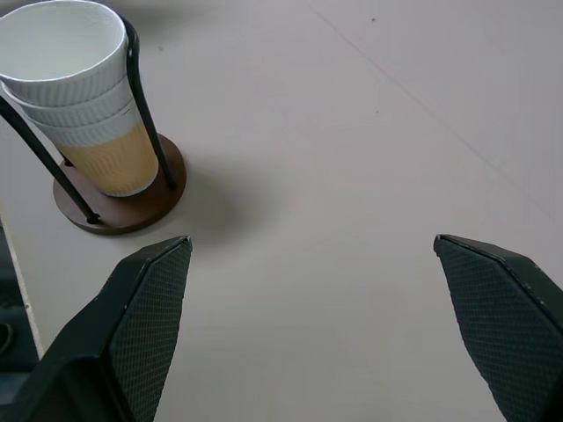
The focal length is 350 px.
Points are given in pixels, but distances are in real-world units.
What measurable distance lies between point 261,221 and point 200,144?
0.321 ft

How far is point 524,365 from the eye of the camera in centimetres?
6.6

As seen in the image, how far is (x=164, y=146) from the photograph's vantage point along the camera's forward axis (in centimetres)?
30.5

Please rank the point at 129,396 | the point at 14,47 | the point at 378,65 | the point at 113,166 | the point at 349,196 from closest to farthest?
the point at 129,396, the point at 14,47, the point at 113,166, the point at 349,196, the point at 378,65

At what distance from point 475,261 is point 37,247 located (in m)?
0.29

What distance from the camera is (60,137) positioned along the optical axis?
20.7cm

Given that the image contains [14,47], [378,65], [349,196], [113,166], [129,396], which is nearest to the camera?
[129,396]

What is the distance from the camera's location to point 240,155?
1.029 feet

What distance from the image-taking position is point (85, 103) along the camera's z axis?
19.1cm

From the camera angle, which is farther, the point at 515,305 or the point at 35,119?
the point at 35,119

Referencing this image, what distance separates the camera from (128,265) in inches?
2.96

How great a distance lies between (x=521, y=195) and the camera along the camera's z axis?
31.0cm

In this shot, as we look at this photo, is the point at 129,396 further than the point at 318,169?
No

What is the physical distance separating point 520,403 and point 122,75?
0.730ft

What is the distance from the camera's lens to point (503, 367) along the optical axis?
72 millimetres

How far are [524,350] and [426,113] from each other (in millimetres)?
336

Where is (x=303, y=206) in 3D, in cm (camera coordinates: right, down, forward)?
(2.3, -0.4, 28.9)

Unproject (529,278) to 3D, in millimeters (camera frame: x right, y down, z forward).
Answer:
(51, 14, 69)

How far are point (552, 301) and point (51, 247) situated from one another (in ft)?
0.98

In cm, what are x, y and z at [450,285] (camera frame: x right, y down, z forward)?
(4.8, 2.1, 9.6)

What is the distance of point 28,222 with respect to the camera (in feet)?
0.89

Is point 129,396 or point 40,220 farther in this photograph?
point 40,220

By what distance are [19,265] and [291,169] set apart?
22.4 cm
